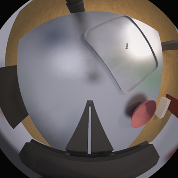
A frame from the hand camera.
Query: Specify the displacement of the fingertips to the bowl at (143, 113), resolved along the gripper's left-right, up-down and forward-back axes. [mm]
Result: right 325, down 156 and forward 98
Query: What would it take, sideways and vertically, for the arm to point at the tray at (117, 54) in mm?
Result: right 104 and up 134
Query: how far ahead along the gripper direction is the tray
[mm]
Result: 111
